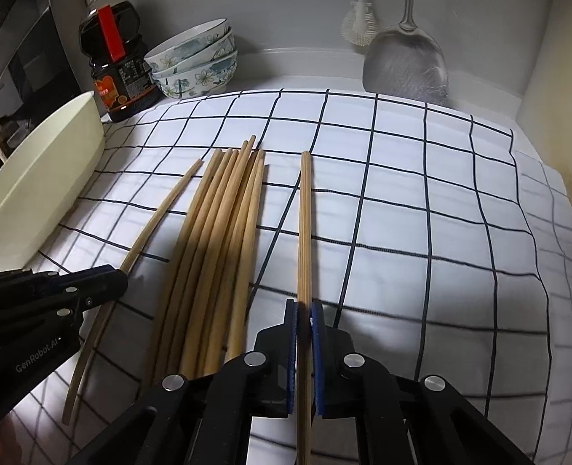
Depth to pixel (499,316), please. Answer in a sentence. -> From where the picture was taken, pixel (499,316) is about 10.6cm away.
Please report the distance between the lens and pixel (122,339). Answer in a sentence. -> The depth of pixel (122,339) is 13.0cm.
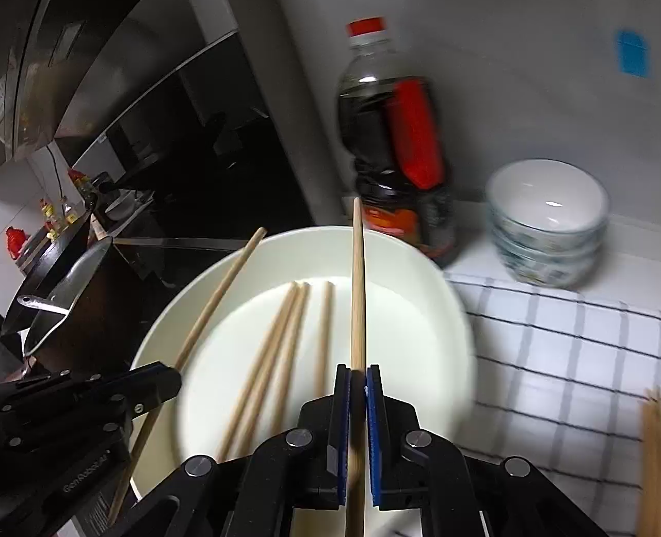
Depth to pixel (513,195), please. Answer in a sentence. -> From where the picture was taken, pixel (513,195) is about 25.2cm away.
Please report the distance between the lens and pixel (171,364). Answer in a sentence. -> The depth of pixel (171,364) is 29.0cm.
